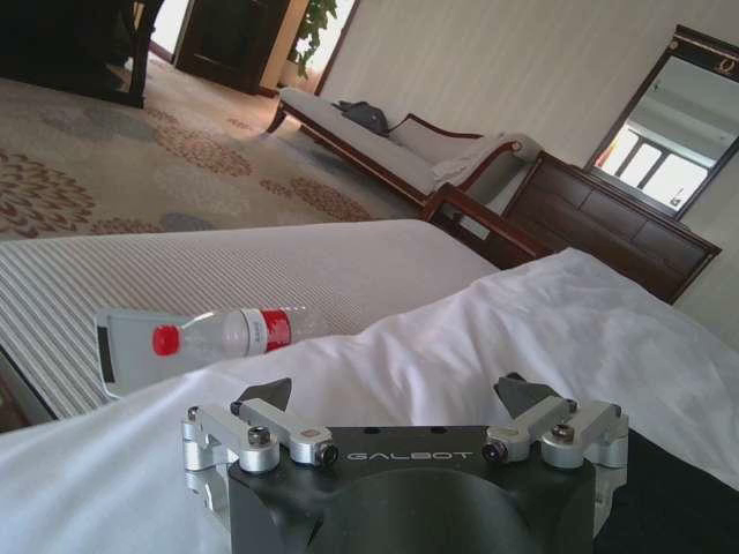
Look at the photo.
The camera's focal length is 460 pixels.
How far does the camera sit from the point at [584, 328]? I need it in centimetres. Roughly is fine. 74
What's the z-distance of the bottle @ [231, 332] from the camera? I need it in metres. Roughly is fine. 0.50
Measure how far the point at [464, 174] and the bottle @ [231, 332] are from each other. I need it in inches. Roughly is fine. 101
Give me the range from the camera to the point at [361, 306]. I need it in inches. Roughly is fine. 33
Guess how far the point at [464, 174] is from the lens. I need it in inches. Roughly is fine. 112
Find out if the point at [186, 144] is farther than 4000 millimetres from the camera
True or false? False
